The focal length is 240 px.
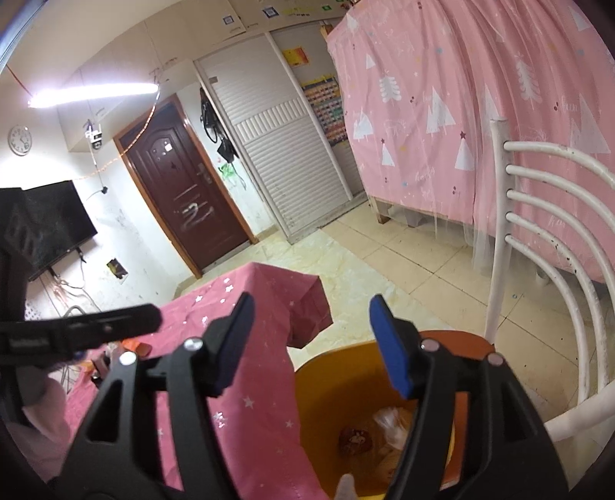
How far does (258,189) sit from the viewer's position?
79.89 inches

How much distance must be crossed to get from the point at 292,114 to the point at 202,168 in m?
1.20

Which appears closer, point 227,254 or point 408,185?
point 408,185

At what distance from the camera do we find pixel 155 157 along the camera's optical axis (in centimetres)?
213.4

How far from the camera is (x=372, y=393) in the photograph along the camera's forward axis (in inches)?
13.21

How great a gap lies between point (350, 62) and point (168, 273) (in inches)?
111.79

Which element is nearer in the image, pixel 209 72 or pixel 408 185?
pixel 408 185

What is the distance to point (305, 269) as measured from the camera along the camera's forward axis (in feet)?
5.85

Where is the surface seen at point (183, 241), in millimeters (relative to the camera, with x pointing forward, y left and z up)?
(2509, 1512, 12)

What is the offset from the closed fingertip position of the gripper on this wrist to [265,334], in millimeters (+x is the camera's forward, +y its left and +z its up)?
(155, 60, -81)

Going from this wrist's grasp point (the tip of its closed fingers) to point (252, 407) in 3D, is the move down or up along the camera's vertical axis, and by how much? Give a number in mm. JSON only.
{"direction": "down", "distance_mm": 114}

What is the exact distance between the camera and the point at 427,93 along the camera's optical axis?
868mm

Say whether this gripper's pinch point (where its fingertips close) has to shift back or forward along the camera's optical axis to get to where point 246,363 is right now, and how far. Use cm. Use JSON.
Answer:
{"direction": "forward", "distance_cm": 8.6}

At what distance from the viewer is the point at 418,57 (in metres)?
0.79

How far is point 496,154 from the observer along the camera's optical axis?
235 millimetres

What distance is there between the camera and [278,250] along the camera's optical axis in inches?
89.92

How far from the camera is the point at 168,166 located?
2230 mm

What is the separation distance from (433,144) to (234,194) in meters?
2.12

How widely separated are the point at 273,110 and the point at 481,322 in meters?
2.11

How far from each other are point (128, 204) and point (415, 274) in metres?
2.88

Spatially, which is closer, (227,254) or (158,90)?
(158,90)

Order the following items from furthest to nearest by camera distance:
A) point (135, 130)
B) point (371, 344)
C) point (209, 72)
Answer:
point (135, 130), point (209, 72), point (371, 344)

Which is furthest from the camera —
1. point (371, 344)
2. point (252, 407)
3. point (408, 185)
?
point (408, 185)

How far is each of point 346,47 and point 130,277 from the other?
8.320 feet

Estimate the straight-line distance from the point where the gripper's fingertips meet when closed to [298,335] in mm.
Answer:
401

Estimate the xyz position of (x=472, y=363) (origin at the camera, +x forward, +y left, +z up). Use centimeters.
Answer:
(6.1, -5.7, -4.3)

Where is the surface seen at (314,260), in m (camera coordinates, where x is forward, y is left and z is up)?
(1.842, -0.020, -0.135)
